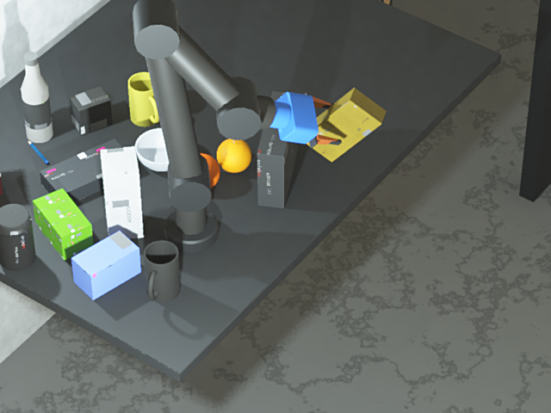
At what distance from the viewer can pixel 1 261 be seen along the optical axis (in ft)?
14.353

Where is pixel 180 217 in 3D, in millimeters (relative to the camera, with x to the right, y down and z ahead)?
(-202, 23, 4379)

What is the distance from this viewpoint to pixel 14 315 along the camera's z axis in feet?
17.520

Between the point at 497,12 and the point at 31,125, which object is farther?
the point at 497,12

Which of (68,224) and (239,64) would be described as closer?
(68,224)

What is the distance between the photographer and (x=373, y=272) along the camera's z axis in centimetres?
561.3

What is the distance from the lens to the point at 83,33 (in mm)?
4945

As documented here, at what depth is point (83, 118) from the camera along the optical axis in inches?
183.17

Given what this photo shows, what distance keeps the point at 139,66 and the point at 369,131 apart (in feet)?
2.711

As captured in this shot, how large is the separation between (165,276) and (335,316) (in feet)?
4.283

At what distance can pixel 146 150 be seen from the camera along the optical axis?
15.173 feet

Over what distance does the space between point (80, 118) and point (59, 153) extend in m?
0.092

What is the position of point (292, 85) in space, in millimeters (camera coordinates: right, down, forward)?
(39, -282, 4806)

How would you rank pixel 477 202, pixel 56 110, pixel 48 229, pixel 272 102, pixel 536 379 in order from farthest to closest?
1. pixel 477 202
2. pixel 536 379
3. pixel 56 110
4. pixel 48 229
5. pixel 272 102

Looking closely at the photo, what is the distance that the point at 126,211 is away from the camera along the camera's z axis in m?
4.387

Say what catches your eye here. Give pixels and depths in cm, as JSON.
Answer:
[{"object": "jar", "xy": [16, 237], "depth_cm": 430.3}]

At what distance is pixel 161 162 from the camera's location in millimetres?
4614

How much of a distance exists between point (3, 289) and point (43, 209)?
2.874 feet
